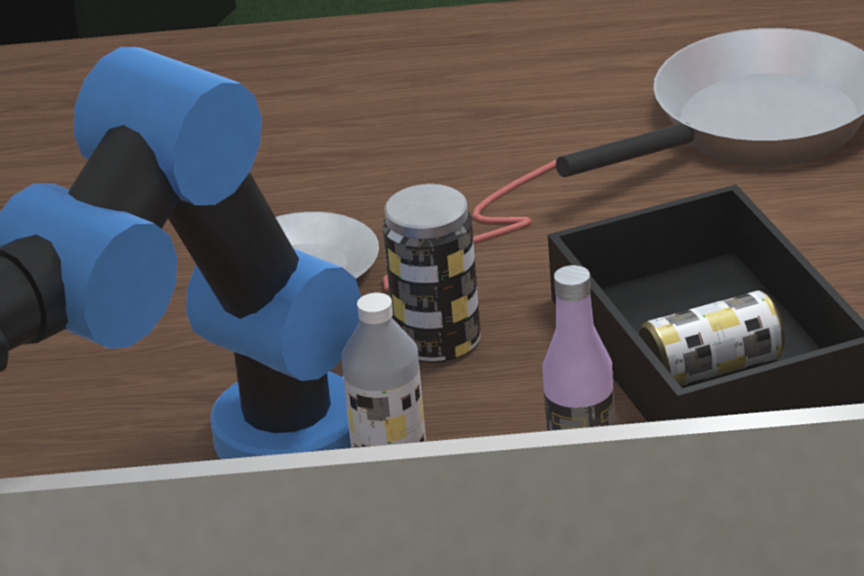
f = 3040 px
the jar @ [432, 270] camera distance:
2.8 metres
the can @ [716, 337] depth value:
2.8 metres
the pan @ [749, 101] to the jar @ [432, 270] dist:
0.6 metres
estimated 3D distance, the spot at [103, 139] to the can @ [716, 337]:
0.6 metres
